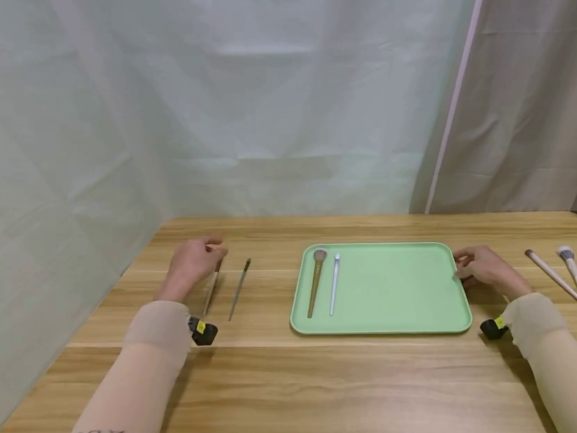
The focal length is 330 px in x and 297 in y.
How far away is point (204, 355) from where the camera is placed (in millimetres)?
557

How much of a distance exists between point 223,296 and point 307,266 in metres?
0.164

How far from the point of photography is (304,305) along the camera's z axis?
0.592 meters

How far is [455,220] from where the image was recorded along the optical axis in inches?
27.61

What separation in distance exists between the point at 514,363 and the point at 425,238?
0.980ft

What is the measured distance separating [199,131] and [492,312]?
66.4 cm

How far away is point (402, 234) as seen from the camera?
688 millimetres

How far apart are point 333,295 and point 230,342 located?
0.186 m

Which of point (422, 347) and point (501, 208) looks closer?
point (422, 347)

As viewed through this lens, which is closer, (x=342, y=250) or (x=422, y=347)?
(x=422, y=347)

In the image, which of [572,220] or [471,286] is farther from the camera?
[572,220]

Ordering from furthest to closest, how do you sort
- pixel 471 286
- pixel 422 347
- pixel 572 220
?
pixel 572 220
pixel 471 286
pixel 422 347

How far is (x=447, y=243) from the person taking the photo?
25.10 inches

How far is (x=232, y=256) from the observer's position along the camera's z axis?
736 mm

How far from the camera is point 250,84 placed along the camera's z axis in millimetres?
625

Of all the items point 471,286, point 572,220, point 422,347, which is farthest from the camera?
point 572,220

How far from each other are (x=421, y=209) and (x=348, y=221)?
0.180 m

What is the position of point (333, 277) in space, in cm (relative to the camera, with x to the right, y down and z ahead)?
(8.7, 13.1, 62.9)

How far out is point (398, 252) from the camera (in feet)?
2.107

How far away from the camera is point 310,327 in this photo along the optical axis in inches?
21.79

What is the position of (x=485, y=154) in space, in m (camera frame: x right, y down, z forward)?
(0.405, -0.143, 0.608)

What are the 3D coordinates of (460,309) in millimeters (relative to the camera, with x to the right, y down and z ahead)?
(290, 178, 517)

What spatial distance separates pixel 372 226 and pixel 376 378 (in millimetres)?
358
